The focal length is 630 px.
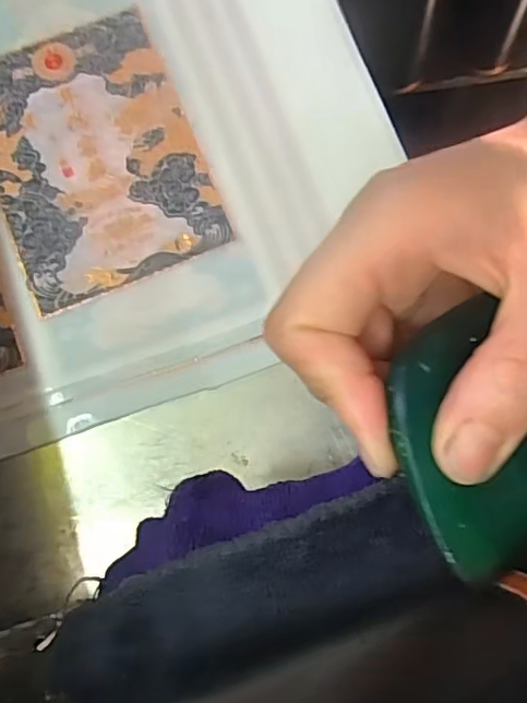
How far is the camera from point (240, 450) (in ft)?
0.92

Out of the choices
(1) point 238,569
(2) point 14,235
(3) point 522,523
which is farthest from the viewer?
(2) point 14,235

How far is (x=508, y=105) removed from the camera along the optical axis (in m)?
0.69

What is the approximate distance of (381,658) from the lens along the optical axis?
128 millimetres

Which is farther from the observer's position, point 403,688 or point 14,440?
point 14,440

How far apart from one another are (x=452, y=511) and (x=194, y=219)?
20.4 cm

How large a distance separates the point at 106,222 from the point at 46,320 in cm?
5.4

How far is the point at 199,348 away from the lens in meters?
0.29

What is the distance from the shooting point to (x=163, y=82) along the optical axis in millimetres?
323

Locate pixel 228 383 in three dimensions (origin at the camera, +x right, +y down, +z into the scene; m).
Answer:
(-0.014, 0.016, 0.286)

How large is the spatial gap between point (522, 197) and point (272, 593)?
11.7 centimetres

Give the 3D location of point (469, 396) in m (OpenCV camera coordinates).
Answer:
(0.048, 0.011, 0.140)

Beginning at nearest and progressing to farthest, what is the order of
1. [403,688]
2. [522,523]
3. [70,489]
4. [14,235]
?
[403,688]
[522,523]
[70,489]
[14,235]

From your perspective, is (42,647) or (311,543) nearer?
(311,543)

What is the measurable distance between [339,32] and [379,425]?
0.24 meters

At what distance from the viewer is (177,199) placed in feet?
1.01

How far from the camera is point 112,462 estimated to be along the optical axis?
282 millimetres

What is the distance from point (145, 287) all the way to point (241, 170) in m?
0.07

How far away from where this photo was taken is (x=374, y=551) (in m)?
0.16

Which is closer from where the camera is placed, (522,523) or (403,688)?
(403,688)

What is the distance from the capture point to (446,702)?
0.393 feet

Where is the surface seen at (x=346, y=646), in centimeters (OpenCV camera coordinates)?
(1.8, 6.3, 12.9)

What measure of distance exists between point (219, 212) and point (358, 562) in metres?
0.19
